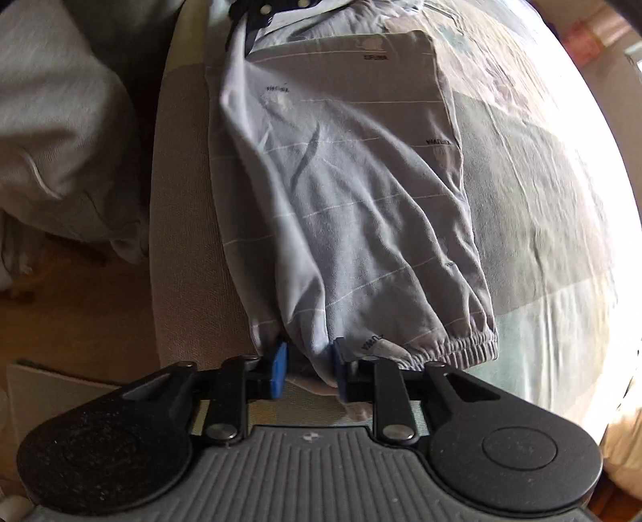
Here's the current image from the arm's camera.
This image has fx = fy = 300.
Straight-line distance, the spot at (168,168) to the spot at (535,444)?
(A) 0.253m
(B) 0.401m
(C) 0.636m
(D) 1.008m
A

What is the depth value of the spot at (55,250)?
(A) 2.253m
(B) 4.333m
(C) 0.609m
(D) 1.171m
C

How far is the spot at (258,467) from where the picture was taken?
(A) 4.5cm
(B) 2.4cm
A

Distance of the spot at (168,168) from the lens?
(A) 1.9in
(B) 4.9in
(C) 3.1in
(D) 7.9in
D

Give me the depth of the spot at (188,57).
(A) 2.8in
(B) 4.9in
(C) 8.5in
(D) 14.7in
C

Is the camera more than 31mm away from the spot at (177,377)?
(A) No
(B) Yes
B

